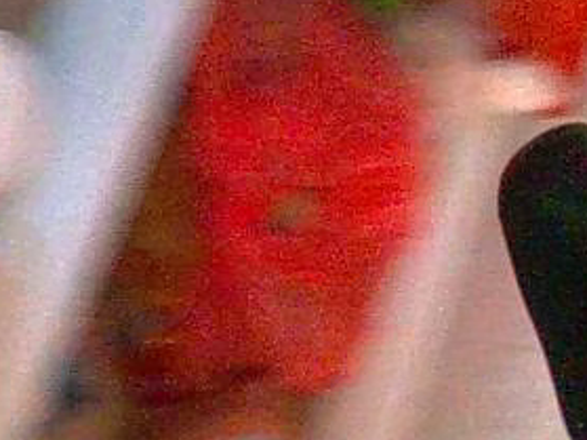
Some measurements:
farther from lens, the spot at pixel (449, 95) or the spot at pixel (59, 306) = The spot at pixel (449, 95).
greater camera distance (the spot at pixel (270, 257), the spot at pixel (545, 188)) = The spot at pixel (270, 257).
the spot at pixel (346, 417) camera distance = 344 mm.
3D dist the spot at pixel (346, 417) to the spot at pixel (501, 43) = 155 mm.
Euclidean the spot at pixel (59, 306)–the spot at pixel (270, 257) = 132 mm.
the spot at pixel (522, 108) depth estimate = 331 mm.
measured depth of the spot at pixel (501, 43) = 331 mm.
